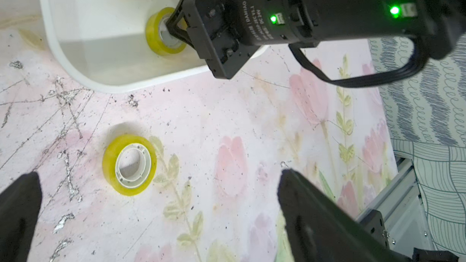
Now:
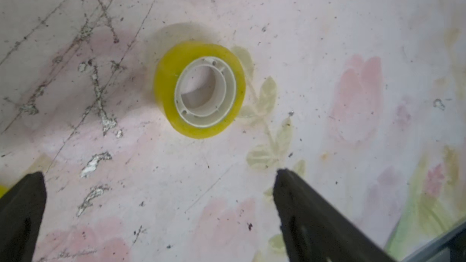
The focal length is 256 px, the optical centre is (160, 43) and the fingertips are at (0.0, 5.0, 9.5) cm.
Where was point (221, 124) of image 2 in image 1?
[143, 185]
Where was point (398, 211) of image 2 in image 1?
[273, 248]
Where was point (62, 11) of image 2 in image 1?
[51, 121]
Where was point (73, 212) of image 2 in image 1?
out of view
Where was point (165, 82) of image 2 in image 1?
[109, 161]
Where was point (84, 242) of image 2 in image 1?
out of view
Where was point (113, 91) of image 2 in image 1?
[77, 169]
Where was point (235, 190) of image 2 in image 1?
[157, 237]
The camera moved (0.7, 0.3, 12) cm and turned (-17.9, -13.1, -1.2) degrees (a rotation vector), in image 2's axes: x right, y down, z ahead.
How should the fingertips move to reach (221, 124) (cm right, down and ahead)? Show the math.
Same point in image 1: (143, 185)
Lens distortion: small, but non-square pixels can throw off triangulation
Depth ≈ 14.0 cm
Right of the camera ≈ 3.3 cm
Down from the camera ≈ 4.2 cm
From the fingertips = (right, down, depth) - fingertips = (3.3, 4.2, 14.0) - (0.0, 5.0, 9.5) = (3.3, -0.8, 4.5) cm
Between the fingers? no
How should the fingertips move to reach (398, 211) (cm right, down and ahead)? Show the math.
Same point in image 1: (273, 248)
Lens distortion: small
Corrected for the turn = (273, 248) rotated by (17.9, 13.1, 1.2) degrees = (319, 158)
Parallax in x = 319 - 398 = -79 px
Pixels from centre = 319 - 160 = 159 px
Depth = (focal length * move right - pixels from centre * move ahead) / parallax = (256 * 0.7 - 159 * 12) / (-79) = (179.2 - 1908) / (-79) = -1728.8 / (-79) = 21.9 cm
Right of the camera ≈ 20.5 cm
Down from the camera ≈ 13.5 cm
From the fingertips = (right, down, depth) - fingertips = (20.5, 13.5, 21.9) - (0.0, 5.0, 9.5) = (20.5, 8.5, 12.4) cm
Between the fingers? no
